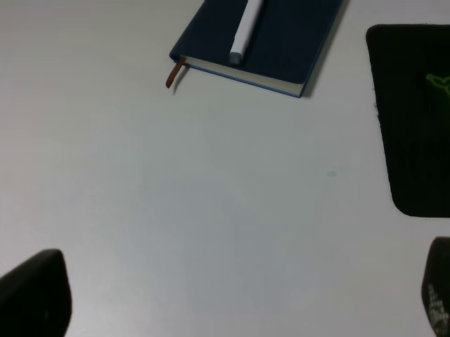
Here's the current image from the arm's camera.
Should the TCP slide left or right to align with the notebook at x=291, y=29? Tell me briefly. My answer: right.
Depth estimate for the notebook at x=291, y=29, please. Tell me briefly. The notebook at x=291, y=29 sits about 19.0 inches away.
